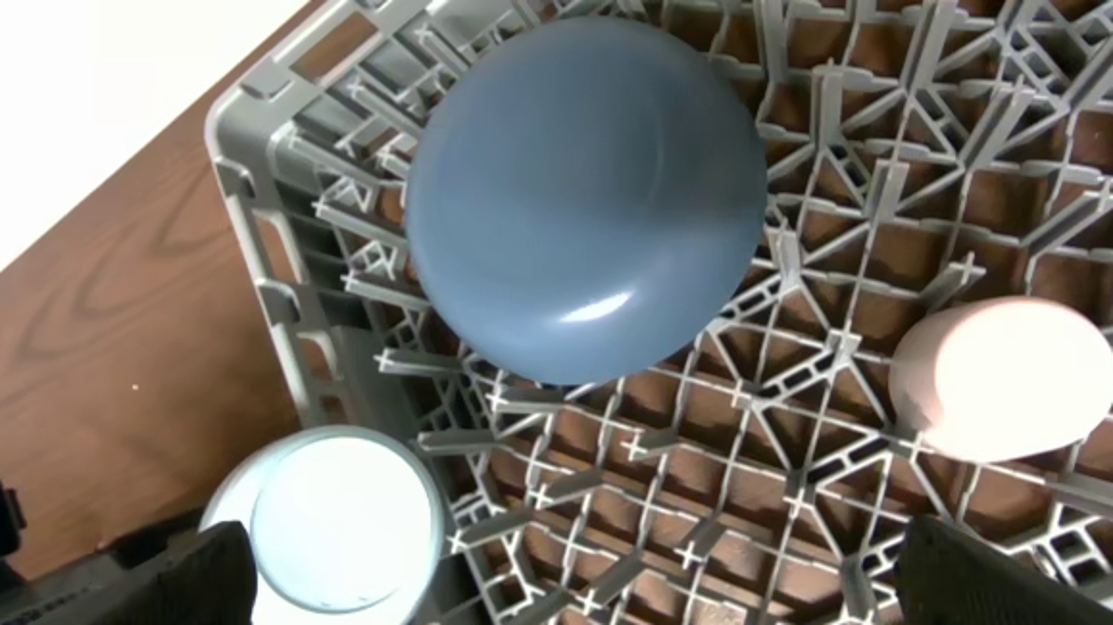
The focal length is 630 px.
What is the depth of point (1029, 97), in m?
0.255
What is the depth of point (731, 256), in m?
0.291
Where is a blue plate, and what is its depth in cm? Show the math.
Position in the image: (587, 193)
Edge pixels: (454, 331), (717, 67)
Size in the image = √((717 − 454)² + (331 − 67)²) = 373 px
Physical size ≈ 18.4 cm
Depth = focal length × physical size / size in the image = 630 × 18.4 / 373 = 31.1 cm
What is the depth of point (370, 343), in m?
0.424
